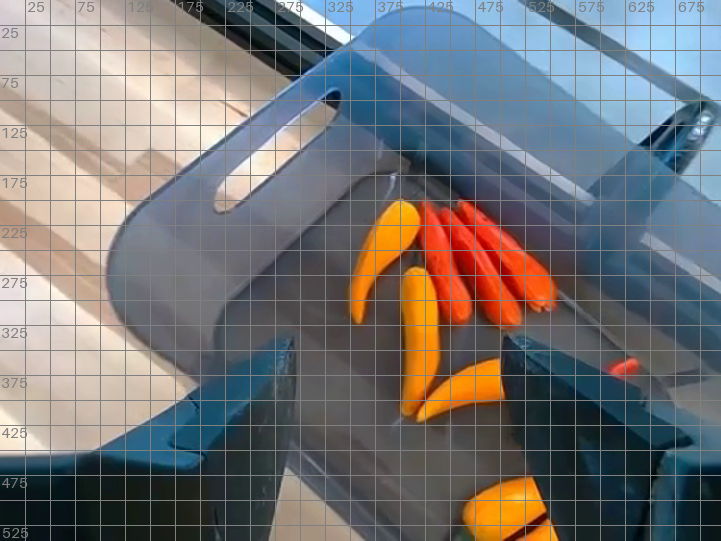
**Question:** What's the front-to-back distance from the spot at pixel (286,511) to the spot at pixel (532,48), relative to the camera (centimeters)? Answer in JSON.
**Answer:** {"answer_cm": 130.0}

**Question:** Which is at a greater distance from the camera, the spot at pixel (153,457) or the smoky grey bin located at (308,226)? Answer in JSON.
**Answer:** {"answer": "smoky grey bin located at (308,226)"}

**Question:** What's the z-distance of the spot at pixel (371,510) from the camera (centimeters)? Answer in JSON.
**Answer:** {"answer_cm": 17.8}

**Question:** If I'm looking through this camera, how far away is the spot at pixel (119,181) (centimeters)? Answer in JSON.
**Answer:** {"answer_cm": 21.2}

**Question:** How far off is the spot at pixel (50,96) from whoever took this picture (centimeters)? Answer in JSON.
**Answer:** {"answer_cm": 22.2}

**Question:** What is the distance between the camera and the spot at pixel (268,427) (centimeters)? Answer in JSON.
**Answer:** {"answer_cm": 7.9}

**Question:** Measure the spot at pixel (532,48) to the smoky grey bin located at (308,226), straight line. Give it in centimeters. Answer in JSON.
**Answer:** {"answer_cm": 152.2}

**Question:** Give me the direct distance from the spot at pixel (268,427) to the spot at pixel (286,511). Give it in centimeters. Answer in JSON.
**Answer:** {"answer_cm": 11.4}

